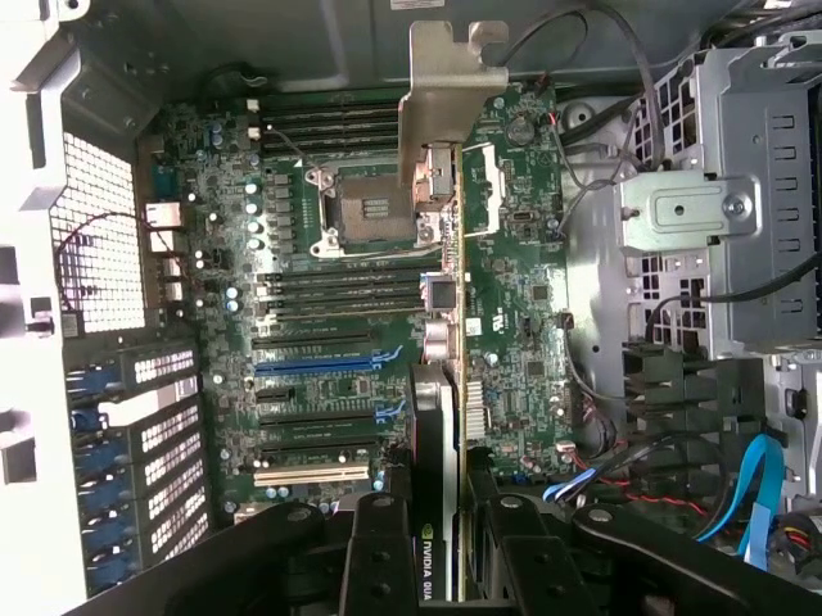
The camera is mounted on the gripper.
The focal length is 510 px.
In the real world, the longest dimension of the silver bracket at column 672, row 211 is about 9 cm.
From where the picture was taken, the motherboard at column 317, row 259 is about 38 cm away.
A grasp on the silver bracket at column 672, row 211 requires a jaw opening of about 5 cm.
